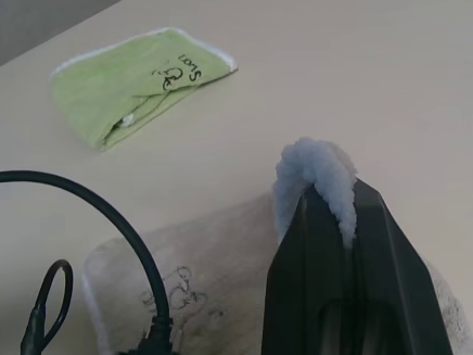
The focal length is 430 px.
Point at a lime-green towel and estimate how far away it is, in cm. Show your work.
Pixel: (109, 89)
Edges: (66, 117), (194, 39)
Size in the image = √((194 - 66)² + (117 - 39)²) = 150 px
True size ≈ 16.3 cm
Distance from the camera = focal length × true size / size in the image = 430 × 16.3 / 150 = 46.7 cm
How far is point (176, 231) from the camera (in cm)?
35.8
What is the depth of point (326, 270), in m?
0.088
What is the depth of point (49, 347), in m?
0.310
